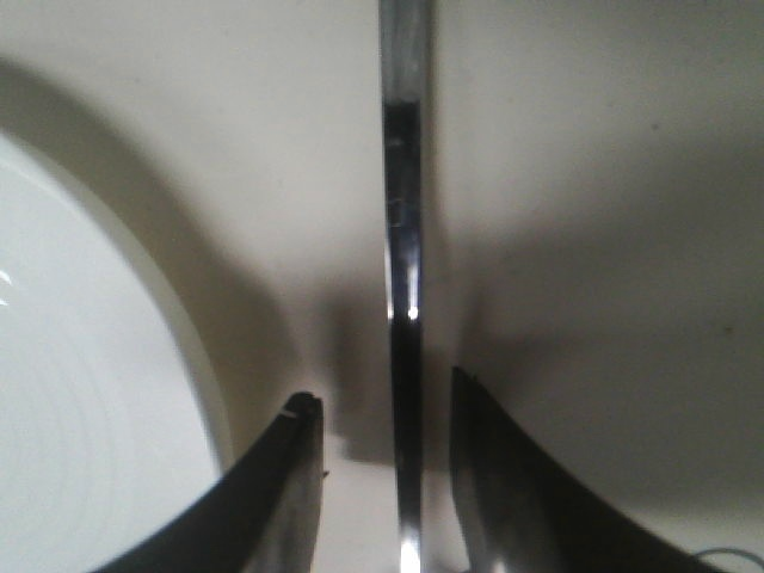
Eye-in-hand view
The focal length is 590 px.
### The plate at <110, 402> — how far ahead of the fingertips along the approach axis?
Moving straight along its axis, the tool tip reaches the level of the plate at <110, 402> after 3cm.

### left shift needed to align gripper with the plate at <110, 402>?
Yep

